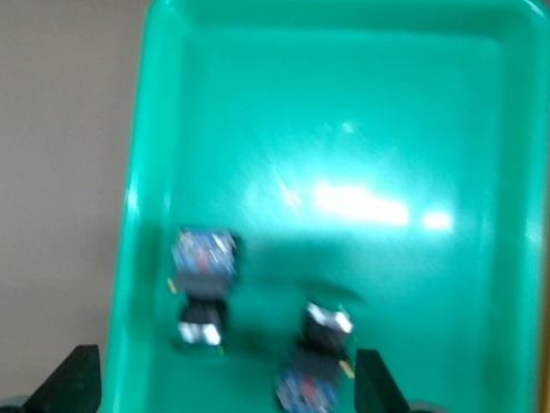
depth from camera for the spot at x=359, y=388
143 millimeters
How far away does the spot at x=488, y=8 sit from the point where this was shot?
267 millimeters
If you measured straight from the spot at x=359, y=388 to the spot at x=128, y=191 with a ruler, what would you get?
187 millimeters
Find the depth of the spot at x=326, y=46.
292 millimeters
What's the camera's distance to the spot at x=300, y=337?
281 millimeters
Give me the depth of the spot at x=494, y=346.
266 millimeters
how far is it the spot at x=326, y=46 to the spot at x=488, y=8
100 millimeters
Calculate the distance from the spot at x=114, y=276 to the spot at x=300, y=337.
133 millimeters
